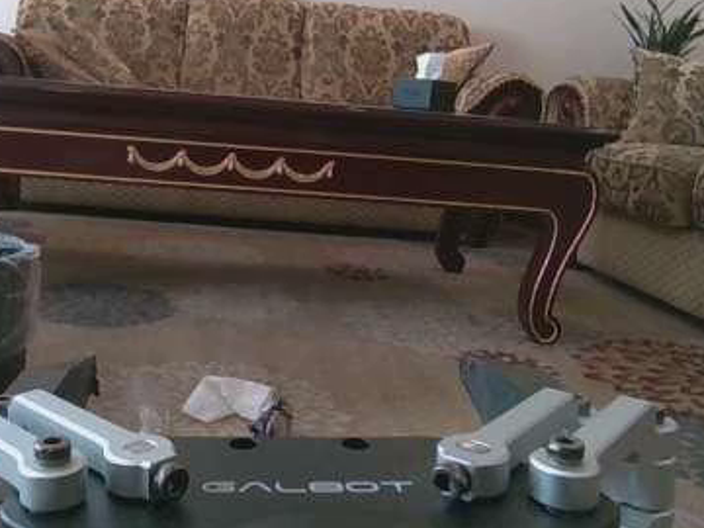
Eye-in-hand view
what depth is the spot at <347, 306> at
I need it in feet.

6.5 ft

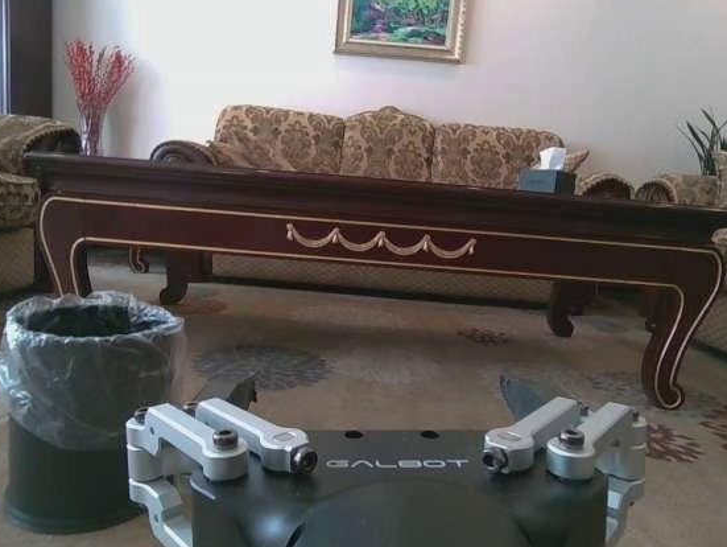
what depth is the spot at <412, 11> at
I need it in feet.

10.2 ft

